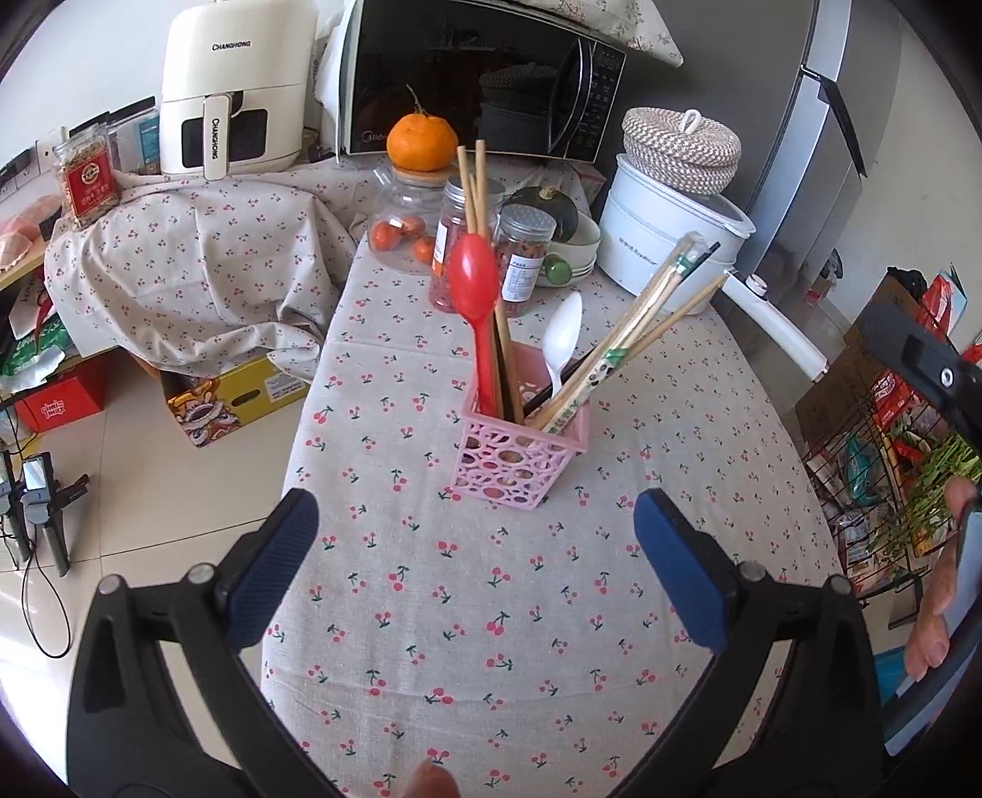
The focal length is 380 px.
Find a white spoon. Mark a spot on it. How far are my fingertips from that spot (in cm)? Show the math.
Where the fingertips would meet: pixel (474, 484), depth ≈ 13.1 cm
White spoon: pixel (560, 336), depth ≈ 22.6 cm
Forward = object depth - fingertip depth = 22.6 - 13.1 = 9.5 cm
Right of the fingertips ≈ 5.3 cm
Down from the fingertips ≈ -6.5 cm
Distance = sqrt(forward^2 + right^2 + down^2) = sqrt(9.5^2 + 5.3^2 + (-6.5)^2) = 12.7 cm
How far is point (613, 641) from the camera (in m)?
0.216
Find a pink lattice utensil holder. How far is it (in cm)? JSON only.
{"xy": [506, 464], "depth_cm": 24.1}
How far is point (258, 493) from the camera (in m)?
0.539
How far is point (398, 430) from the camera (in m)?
0.311
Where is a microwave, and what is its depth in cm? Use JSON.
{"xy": [520, 78], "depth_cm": 42.2}
